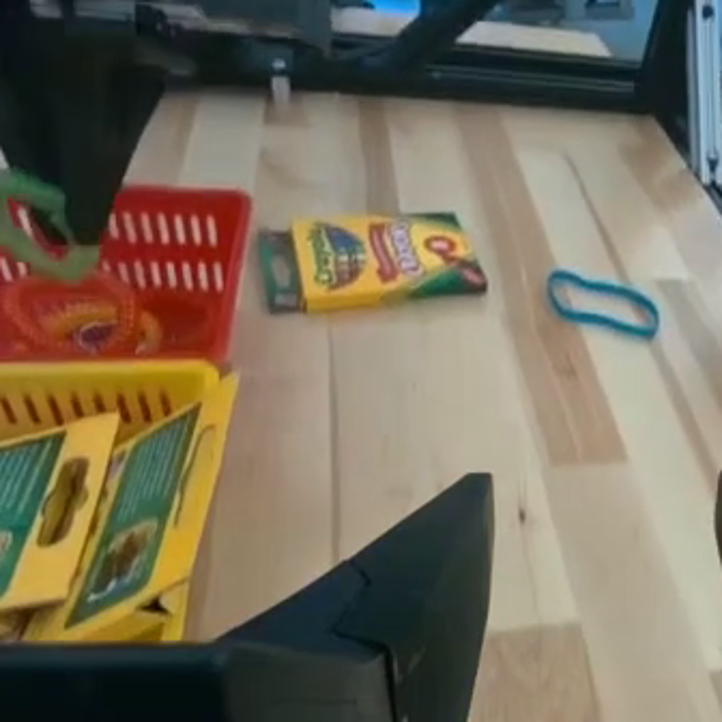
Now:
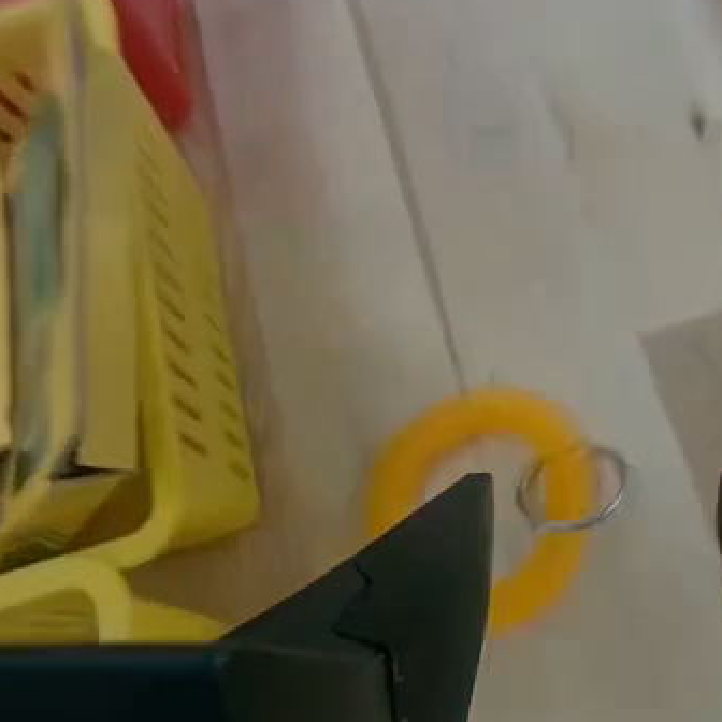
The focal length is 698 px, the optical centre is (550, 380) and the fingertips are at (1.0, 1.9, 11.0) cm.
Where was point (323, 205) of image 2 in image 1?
[278, 505]
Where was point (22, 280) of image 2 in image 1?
[111, 504]
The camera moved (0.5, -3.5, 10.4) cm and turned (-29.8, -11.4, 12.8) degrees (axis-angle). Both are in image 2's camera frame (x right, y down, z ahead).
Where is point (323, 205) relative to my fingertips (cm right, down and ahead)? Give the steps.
Same point in image 1: (278, 505)
Lens distortion: small
Corrected for the turn = (278, 505) rotated by (29.8, 11.4, -12.8) degrees = (417, 178)
Parallax in x = 417 − 323 = 94 px
Pixels from centre = 417 − 550 = -133 px
Depth = (focal length × move right − pixels from centre × move ahead) / parallax = (698 × 0.5 − (-133) × 10.4) / 94 = (349 − (-1383.2)) / 94 = 1732.2 / 94 = 18.4 cm
Right of the camera = (x − centre x) × depth / focal length = (323 − 550) × 18.4 / 698 = -6.0 cm
Down from the camera = (y − centre y) × depth / focal length = (205 − 380) × 18.4 / 698 = -4.6 cm
From the fingertips = (right, down, depth) − fingertips = (-6.0, -4.6, 18.4) − (1.0, 1.9, 11.0) = (-7.0, -6.5, 7.4) cm
Between the fingers? no
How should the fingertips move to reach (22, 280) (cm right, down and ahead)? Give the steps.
Same point in image 1: (111, 504)
Lens distortion: small
Corrected for the turn = (111, 504) rotated by (29.8, 11.4, -12.8) degrees = (277, 213)
Parallax in x = 277 − 22 = 255 px
Pixels from centre = 277 − 550 = -273 px
Depth = (focal length × move right − pixels from centre × move ahead) / parallax = (698 × 0.5 − (-273) × 10.4) / 255 = (349 − (-2839.2)) / 255 = 3188.2 / 255 = 12.5 cm
Right of the camera = (x − centre x) × depth / focal length = (22 − 550) × 12.5 / 698 = -9.5 cm
Down from the camera = (y − centre y) × depth / focal length = (280 − 380) × 12.5 / 698 = -1.8 cm
From the fingertips = (right, down, depth) − fingertips = (-9.5, -1.8, 12.5) − (1.0, 1.9, 11.0) = (-10.5, -3.7, 1.5) cm
Between the fingers? no
